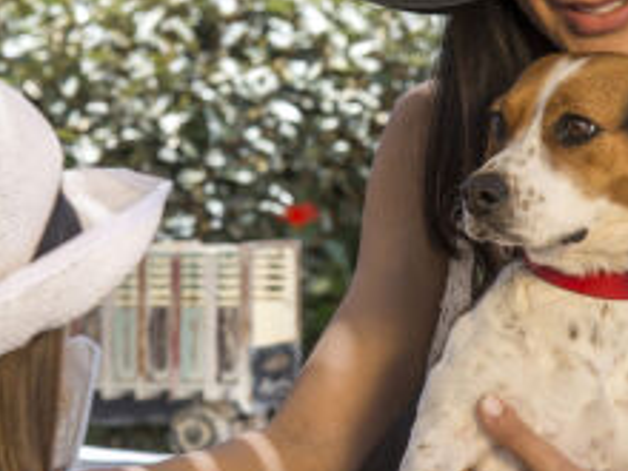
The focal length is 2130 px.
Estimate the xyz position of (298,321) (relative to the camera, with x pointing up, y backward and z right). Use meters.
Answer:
(-0.20, -5.09, -0.04)

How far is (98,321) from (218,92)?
854mm

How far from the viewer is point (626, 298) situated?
2.03 meters

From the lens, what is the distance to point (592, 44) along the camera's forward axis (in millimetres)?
2135

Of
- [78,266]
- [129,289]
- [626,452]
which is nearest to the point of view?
[78,266]

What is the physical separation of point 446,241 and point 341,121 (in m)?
3.51

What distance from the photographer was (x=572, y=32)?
7.04 feet

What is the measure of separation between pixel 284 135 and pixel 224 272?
789 millimetres

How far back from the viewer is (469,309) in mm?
2147

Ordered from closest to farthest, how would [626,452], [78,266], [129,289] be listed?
[78,266] → [626,452] → [129,289]

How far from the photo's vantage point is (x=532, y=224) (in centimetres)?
199

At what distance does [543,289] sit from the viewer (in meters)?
2.04

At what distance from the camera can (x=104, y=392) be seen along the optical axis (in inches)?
203

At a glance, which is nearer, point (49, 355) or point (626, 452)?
point (49, 355)

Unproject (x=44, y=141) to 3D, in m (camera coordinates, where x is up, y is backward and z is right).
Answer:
(0.07, -1.49, -0.19)

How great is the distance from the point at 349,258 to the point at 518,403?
3862mm

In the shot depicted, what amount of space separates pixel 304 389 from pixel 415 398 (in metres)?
0.13

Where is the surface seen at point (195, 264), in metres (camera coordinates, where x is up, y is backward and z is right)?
(-0.07, -4.99, -0.28)

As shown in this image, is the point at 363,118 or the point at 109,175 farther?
the point at 363,118

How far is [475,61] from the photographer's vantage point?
2302 mm

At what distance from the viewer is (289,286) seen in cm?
498

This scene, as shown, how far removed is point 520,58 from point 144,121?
3.40 meters
